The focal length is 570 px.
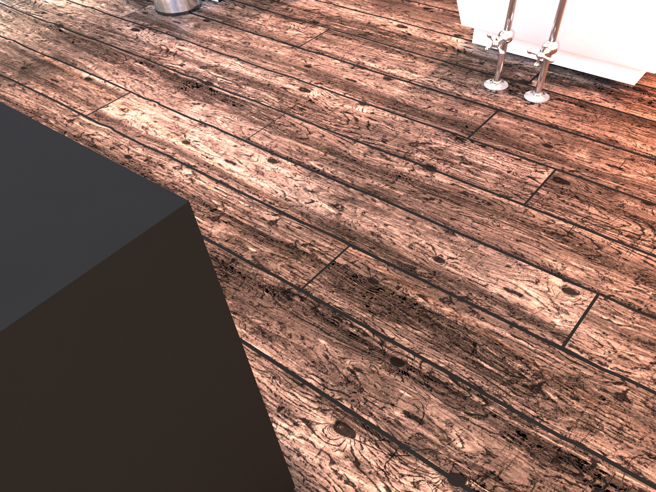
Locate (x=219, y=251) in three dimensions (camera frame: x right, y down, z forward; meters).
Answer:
(-0.30, -0.05, 1.57)

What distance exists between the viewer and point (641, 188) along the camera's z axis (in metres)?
1.65

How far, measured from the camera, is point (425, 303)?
1.41 meters

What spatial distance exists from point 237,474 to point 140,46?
2.16 metres

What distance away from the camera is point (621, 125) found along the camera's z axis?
1.87 meters

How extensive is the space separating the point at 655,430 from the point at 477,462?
37 centimetres

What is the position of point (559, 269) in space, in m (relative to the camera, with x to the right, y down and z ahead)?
(0.59, 0.00, 1.45)

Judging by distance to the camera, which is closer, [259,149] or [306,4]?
[259,149]

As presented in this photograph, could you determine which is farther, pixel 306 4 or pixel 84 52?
pixel 306 4

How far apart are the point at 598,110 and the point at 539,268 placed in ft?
2.67

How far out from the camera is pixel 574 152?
5.85 ft

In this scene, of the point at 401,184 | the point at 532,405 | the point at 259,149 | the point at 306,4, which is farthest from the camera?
the point at 306,4

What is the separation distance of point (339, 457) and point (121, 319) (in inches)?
31.5

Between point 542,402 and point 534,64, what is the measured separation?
117 cm

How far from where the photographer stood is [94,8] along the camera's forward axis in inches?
110

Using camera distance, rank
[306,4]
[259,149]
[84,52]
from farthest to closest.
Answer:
[306,4], [84,52], [259,149]

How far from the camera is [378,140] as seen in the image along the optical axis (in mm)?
1885

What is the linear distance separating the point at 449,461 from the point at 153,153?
1366 millimetres

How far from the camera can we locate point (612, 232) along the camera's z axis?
5.04 feet

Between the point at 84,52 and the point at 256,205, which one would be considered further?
the point at 84,52

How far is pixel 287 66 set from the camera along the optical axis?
2.27 metres

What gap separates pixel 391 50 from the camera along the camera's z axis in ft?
7.61

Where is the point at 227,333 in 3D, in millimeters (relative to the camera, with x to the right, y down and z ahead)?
(-109, 70, 617)
